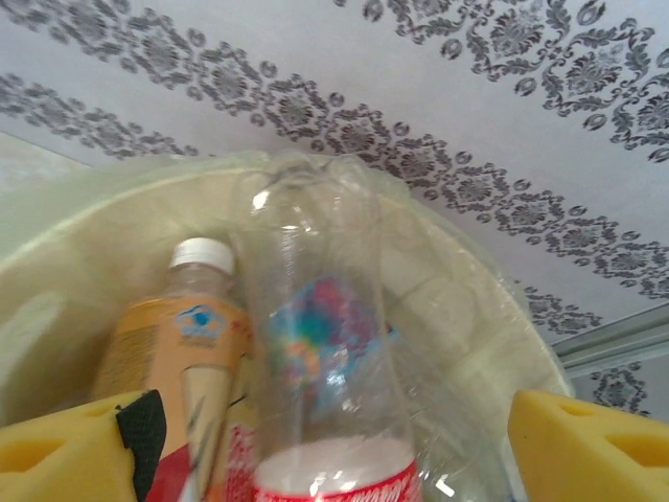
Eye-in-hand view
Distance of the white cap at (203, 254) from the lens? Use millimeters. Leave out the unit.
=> 206
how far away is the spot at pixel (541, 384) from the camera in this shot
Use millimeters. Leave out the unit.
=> 203
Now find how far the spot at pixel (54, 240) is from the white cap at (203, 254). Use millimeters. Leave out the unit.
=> 66
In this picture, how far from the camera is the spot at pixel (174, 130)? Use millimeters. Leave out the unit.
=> 407
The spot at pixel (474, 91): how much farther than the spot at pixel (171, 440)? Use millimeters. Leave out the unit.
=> 162
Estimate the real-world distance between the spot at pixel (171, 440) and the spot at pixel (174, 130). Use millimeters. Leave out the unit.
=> 343
